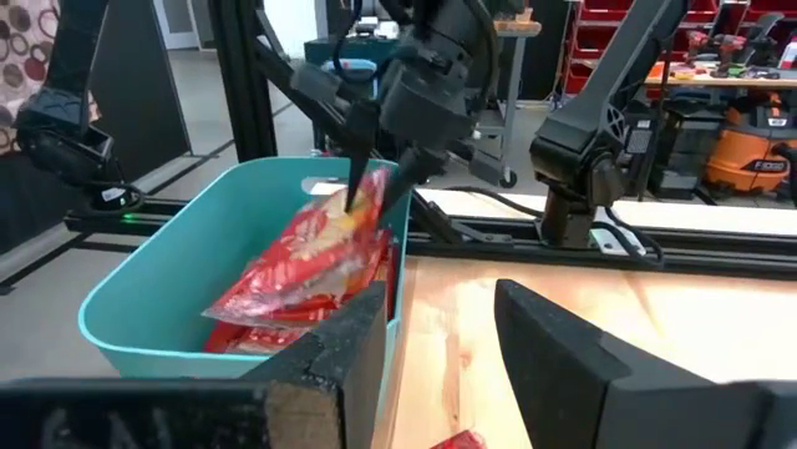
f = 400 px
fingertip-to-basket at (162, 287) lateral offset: 18.3 centimeters left
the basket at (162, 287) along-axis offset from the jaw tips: 15.9 centimeters
